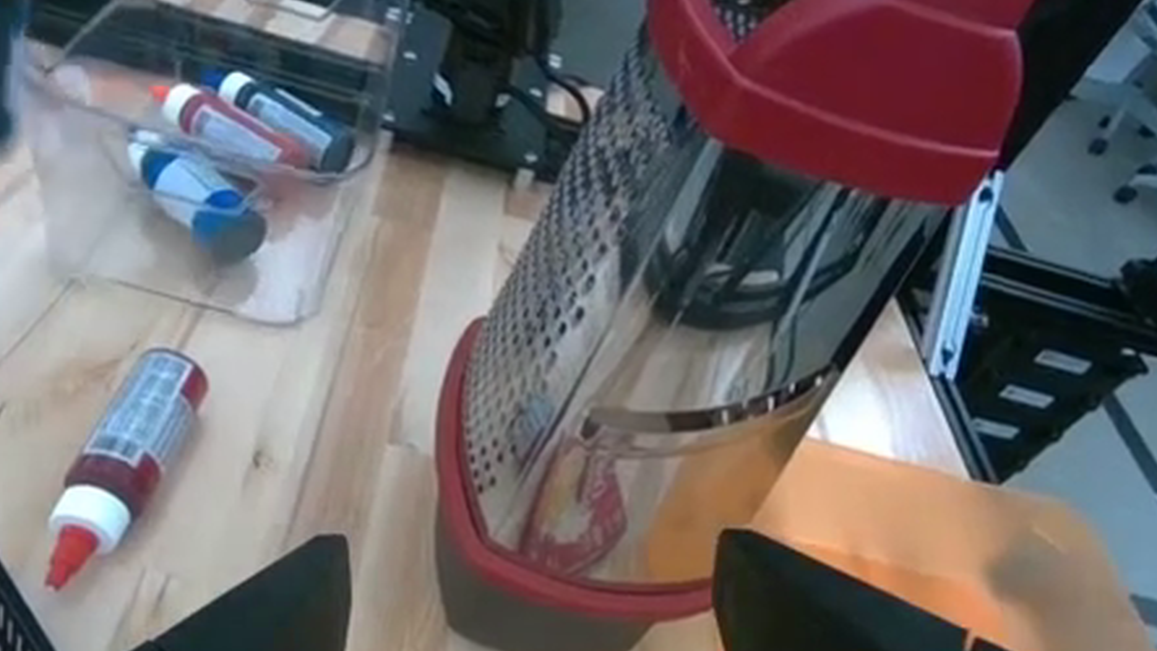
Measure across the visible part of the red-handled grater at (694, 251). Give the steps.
Physical size ≈ 11.2 cm
Edge pixels: (561, 180), (862, 341)
Apparent size = √((862 − 561)² + (341 − 180)²) = 341 px
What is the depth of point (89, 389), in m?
0.408
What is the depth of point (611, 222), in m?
0.254
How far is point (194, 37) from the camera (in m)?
0.623
